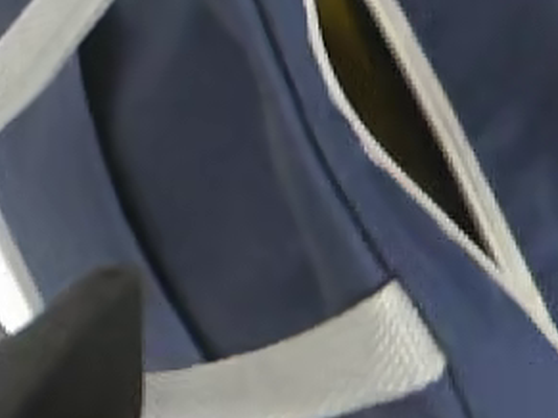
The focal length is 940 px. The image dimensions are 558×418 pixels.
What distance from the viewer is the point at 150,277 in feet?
0.769

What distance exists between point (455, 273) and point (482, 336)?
0.044ft

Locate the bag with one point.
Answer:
(530, 73)

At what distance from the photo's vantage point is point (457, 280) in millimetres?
184

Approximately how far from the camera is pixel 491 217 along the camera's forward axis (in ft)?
0.628

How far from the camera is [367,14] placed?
0.189 meters

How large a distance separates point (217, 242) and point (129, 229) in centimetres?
3.4

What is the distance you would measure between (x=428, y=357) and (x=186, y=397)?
0.061 meters

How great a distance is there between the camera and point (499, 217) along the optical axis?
192 mm

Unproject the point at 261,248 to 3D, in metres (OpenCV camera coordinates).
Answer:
(-0.003, 0.008, 0.197)

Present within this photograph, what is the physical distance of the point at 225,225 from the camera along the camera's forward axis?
20.5cm

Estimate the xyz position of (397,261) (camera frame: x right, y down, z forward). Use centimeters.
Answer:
(2.3, 1.0, 17.9)

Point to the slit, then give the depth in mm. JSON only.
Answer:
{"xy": [342, 33], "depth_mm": 188}

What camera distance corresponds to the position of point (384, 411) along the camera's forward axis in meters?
0.191

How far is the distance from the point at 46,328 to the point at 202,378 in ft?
0.371

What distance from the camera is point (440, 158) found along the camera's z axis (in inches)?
7.53
